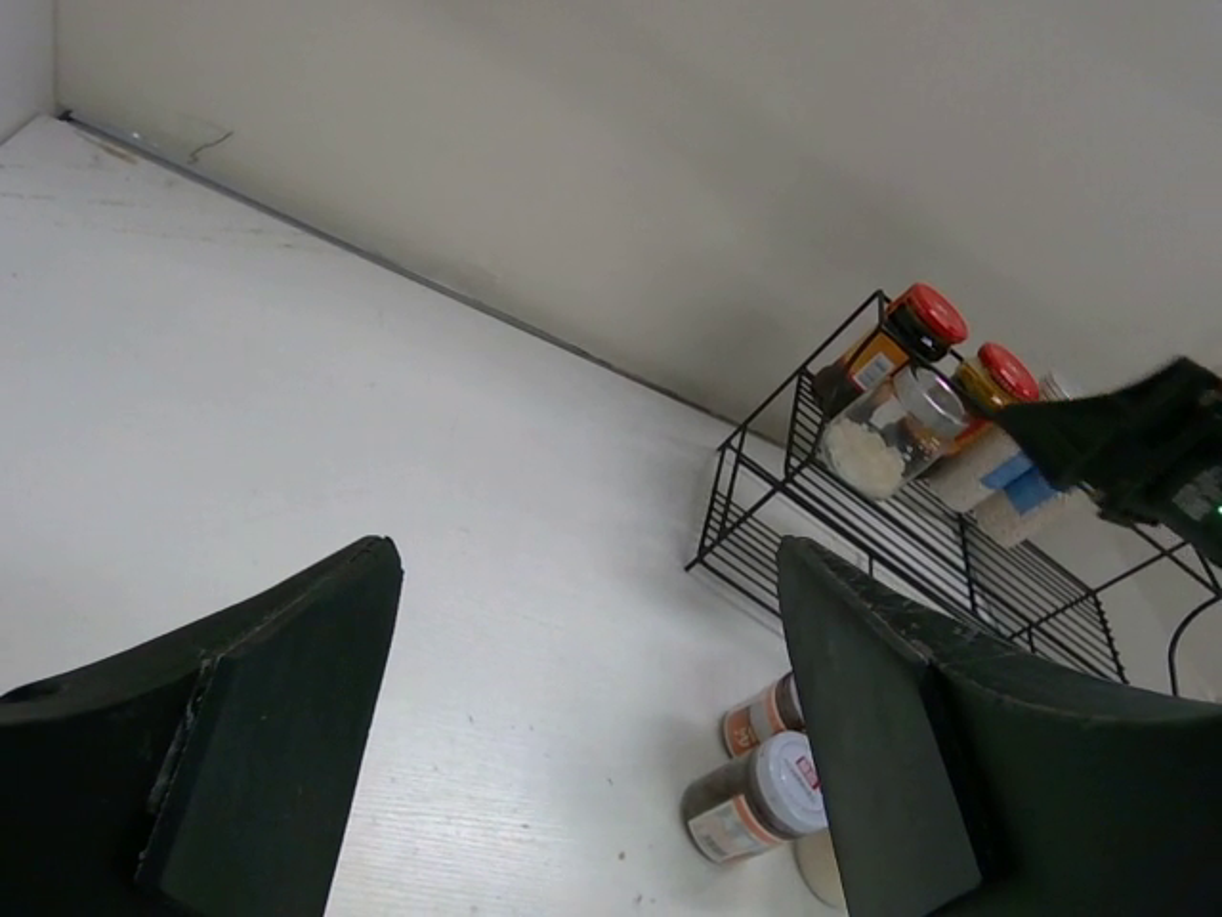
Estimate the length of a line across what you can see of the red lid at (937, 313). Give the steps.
Real size ≈ 6.3 cm
Endpoints: (910, 286), (963, 339)
Size in the image = sqrt((963 - 910)^2 + (339 - 286)^2) = 75 px
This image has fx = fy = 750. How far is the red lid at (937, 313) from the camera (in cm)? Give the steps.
Depth = focal length * real size / size in the image = 750 * 6.3 / 75 = 63.0 cm
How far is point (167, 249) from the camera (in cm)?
57.5
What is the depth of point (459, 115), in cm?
63.5
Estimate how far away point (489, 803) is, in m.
0.455
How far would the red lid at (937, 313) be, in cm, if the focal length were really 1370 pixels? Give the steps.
Depth = focal length * real size / size in the image = 1370 * 6.3 / 75 = 115.1 cm
